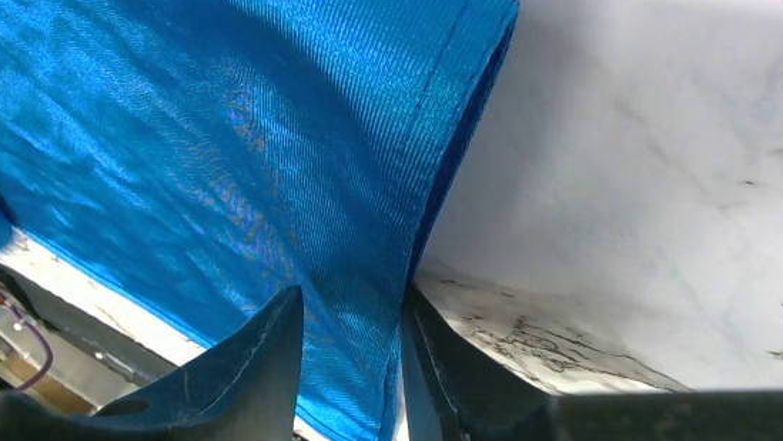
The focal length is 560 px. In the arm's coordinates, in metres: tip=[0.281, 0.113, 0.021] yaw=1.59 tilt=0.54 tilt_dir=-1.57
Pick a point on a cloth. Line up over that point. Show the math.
Cloth: at (216, 87)
Going straight down, the gripper lands at: (356, 292)
Gap right in the image: about -0.037 m
Gap up in the image: about 0.051 m
Image right, in the arm's axes = (cos(yaw), sin(yaw)) = (cos(1.59), sin(1.59)) = (-0.019, 1.000)
Image up, in the arm's axes = (-sin(yaw), cos(yaw)) = (-1.000, -0.019)
Move = gap right * image right + gap up * image up = -0.037 * (-0.019, 1.000) + 0.051 * (-1.000, -0.019) = (-0.050, -0.038) m
Goal = tip + move = (0.281, 0.113) + (-0.050, -0.038) = (0.231, 0.075) m
Length of the move = sqrt((-0.050)^2 + (-0.038)^2) = 0.063 m
Already lined up (within 0.02 m)? 0.063 >= 0.02, so no
